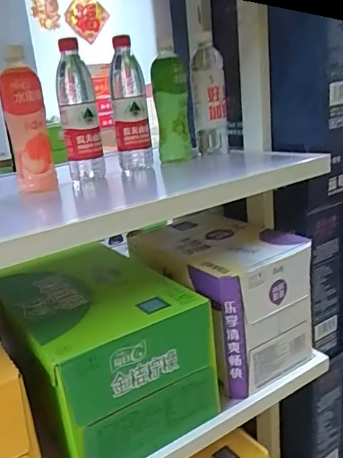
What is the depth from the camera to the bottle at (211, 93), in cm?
87.8
